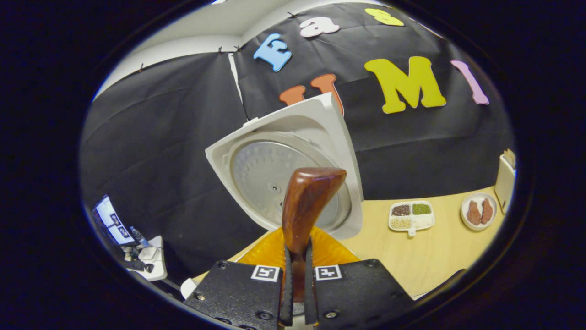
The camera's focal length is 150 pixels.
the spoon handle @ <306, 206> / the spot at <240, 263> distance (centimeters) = 5.6
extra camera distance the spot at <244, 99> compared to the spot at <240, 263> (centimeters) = 66.1
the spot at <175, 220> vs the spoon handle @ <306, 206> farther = spot at <175, 220>
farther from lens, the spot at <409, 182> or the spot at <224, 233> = spot at <224, 233>
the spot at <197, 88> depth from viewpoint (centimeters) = 60.6
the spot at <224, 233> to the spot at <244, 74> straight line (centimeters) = 114.7
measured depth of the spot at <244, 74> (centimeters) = 66.7
